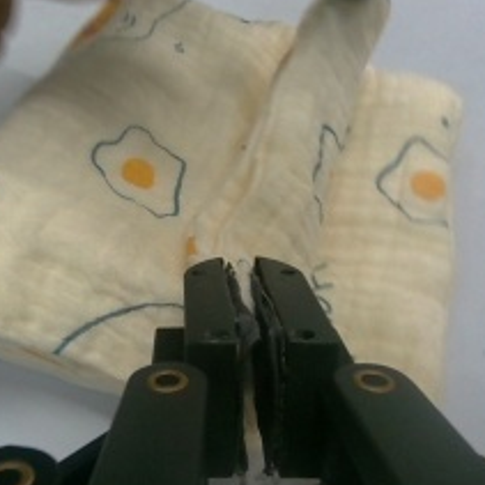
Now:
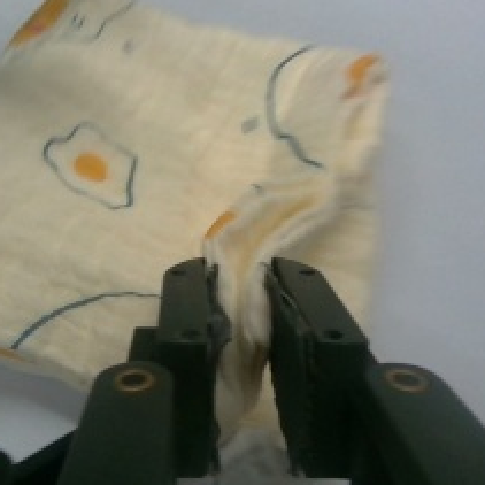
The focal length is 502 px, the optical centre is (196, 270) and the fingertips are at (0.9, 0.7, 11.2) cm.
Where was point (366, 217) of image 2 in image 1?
[442, 234]
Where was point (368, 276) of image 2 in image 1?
[446, 299]
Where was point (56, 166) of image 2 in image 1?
[103, 170]
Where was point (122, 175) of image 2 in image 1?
[170, 183]
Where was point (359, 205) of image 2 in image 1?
[434, 222]
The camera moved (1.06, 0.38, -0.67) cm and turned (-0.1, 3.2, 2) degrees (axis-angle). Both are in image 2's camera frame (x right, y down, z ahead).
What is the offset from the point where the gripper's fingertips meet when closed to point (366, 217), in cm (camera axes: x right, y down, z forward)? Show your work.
In image 1: (442, 234)
Lens distortion: small
With the camera's turn undone = (442, 234) rotated by (0.1, -3.2, -2) degrees = (407, 226)
Parallax in x = 407 - 366 = 41 px
Pixels from centre = 407 - 196 = 211 px
Depth = (focal length * move right - pixels from centre * move ahead) / parallax = (502 * 1.06 - 211 * (-0.67)) / 41 = (532.12 - (-141.37)) / 41 = 673.49 / 41 = 16.4 cm
Right of the camera = (x - centre x) * depth / focal length = (366 - 196) * 16.4 / 502 = 5.6 cm
Down from the camera = (y - centre y) * depth / focal length = (217 - 270) * 16.4 / 502 = -1.7 cm
Offset = (right, down, depth) - fingertips = (5.6, -1.7, 16.4) - (0.9, 0.7, 11.2) = (4.7, -2.4, 5.2) cm
Between the fingers? no
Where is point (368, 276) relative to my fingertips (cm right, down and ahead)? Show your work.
In image 1: (446, 299)
Lens distortion: small
With the camera's turn undone = (446, 299) rotated by (0.1, -3.2, -2) degrees = (413, 289)
Parallax in x = 413 - 368 = 45 px
Pixels from centre = 413 - 196 = 217 px
Depth = (focal length * move right - pixels from centre * move ahead) / parallax = (502 * 1.06 - 217 * (-0.67)) / 45 = (532.12 - (-145.39)) / 45 = 677.51 / 45 = 15.1 cm
Right of the camera = (x - centre x) * depth / focal length = (368 - 196) * 15.1 / 502 = 5.2 cm
Down from the camera = (y - centre y) * depth / focal length = (276 - 270) * 15.1 / 502 = 0.2 cm
Offset = (right, down, depth) - fingertips = (5.2, 0.2, 15.1) - (0.9, 0.7, 11.2) = (4.3, -0.5, 3.9) cm
Between the fingers? no
